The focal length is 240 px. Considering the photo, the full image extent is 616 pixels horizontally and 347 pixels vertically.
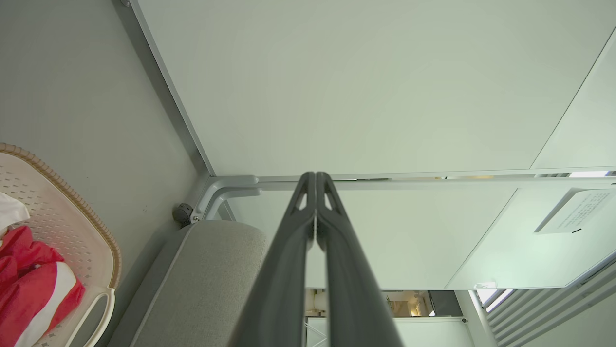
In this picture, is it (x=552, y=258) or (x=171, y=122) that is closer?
(x=171, y=122)

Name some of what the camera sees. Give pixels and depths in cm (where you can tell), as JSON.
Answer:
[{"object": "basket", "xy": [68, 203], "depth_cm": 33.2}, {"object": "striped garment", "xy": [30, 290]}, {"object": "paper notice", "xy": [575, 210], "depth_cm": 91.5}]

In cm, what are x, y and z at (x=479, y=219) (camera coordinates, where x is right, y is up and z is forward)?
(71.7, -19.3, 98.9)

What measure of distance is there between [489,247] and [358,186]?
767mm

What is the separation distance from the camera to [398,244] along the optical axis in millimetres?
1138

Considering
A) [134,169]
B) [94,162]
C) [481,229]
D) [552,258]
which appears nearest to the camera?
[94,162]

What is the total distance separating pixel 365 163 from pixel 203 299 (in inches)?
24.07

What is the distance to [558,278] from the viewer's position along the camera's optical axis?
4.303ft

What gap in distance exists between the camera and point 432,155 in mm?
789

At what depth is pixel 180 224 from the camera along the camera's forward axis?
0.804 m

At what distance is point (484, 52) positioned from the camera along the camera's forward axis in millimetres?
559

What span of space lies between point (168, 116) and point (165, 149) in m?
0.109

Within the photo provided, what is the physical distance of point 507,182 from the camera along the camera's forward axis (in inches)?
33.23

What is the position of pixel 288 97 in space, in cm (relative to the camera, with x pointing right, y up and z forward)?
(-5.4, 21.6, 67.0)

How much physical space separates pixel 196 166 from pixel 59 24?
0.555 m

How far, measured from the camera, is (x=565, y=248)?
1111 mm

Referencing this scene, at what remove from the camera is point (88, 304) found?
1.212ft

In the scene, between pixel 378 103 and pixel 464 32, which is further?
pixel 378 103
